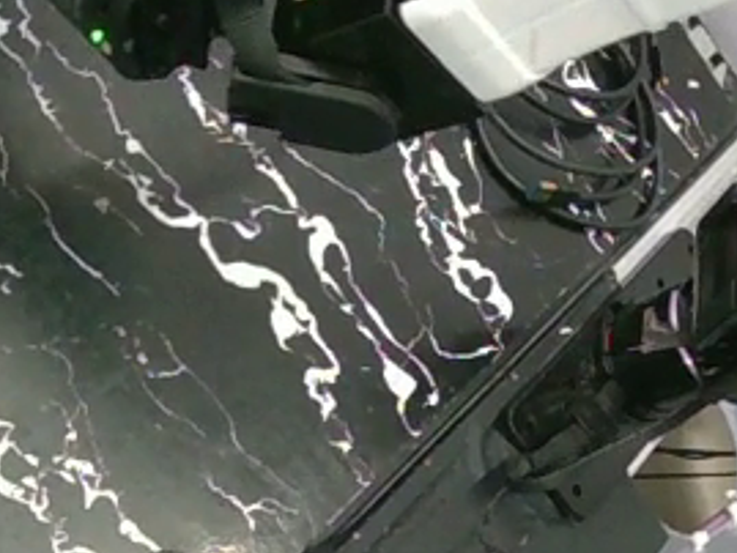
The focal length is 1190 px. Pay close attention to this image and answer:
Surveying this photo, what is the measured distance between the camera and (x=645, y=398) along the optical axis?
1.925ft

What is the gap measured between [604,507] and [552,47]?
302 millimetres

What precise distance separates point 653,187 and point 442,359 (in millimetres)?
206

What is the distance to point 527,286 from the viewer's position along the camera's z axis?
2.045 ft

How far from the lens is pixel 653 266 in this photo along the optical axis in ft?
2.079

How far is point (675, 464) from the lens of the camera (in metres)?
0.634

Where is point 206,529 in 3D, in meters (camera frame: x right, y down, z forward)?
(-0.064, 0.103, 0.482)

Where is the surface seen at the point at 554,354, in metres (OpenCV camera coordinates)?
(0.099, 0.041, 0.616)

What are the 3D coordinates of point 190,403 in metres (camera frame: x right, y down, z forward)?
(-0.072, 0.054, 0.498)

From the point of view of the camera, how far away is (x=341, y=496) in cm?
52.0

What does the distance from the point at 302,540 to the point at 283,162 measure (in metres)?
0.176

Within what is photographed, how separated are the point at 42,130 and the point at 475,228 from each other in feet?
0.717

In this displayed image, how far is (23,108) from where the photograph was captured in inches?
19.87

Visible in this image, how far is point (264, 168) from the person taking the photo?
0.557 meters

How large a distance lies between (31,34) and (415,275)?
0.650ft

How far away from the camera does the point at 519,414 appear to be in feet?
1.907

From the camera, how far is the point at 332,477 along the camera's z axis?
0.521 m

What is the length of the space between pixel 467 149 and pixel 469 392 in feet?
0.439
